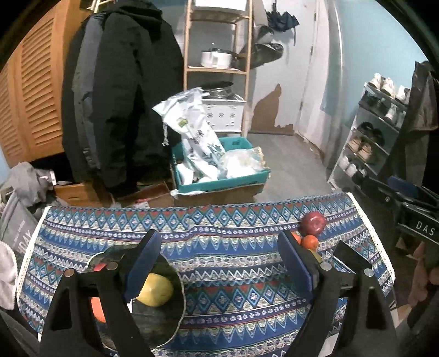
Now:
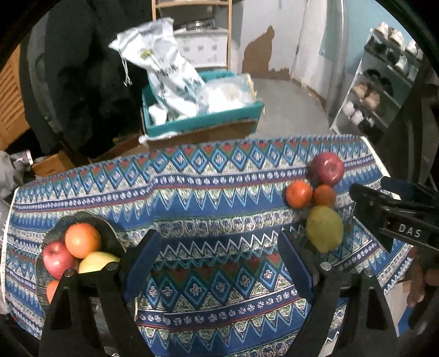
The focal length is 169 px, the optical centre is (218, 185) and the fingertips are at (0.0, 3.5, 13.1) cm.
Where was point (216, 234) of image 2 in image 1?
[235, 266]
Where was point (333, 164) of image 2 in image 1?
[317, 220]
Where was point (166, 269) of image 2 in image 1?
[203, 287]
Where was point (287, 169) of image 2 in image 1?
[284, 224]
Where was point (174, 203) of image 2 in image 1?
[208, 245]
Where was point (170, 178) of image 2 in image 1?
[205, 229]
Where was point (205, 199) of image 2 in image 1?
[229, 244]
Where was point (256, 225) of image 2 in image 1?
[261, 261]
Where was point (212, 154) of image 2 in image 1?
[233, 213]
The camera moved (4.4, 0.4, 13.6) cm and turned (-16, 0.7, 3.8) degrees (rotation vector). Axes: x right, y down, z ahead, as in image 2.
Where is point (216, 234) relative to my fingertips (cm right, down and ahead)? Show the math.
Same point in image 1: (235, 266)
Lens distortion: too large to triangulate
Depth ~ 23.1 cm
Right of the camera ~ -0.3 cm
Down from the camera ~ 7.0 cm
Offset = (right, down, depth) - fingertips = (-0.3, 7.0, 23.1) - (0.0, 3.5, 13.1) = (-0.3, 3.5, 10.0) cm
Between the fingers? no
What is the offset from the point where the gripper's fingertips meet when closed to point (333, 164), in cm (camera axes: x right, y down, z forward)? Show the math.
Same point in image 1: (317, 220)
Lens distortion: too large to triangulate
Depth ~ 25.6 cm
Right of the camera ~ 21.2 cm
Down from the camera ~ -3.8 cm
Offset = (right, down, depth) - fingertips = (21.2, -3.8, 25.6) - (0.0, 3.5, 13.1) = (21.2, -7.3, 12.5) cm
Between the fingers? no
